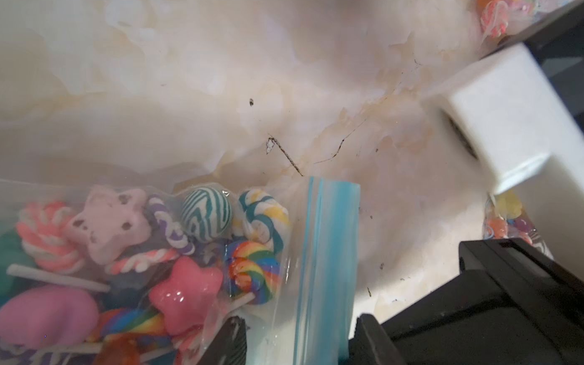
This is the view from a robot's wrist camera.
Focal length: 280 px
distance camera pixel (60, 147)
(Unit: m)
approximately 0.099m

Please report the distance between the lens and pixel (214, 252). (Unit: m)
approximately 0.109m

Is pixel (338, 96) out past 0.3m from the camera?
no

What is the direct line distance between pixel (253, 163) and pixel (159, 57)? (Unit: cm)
approximately 5.6cm

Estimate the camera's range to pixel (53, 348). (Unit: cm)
approximately 8.3cm

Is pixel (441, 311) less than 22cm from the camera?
yes

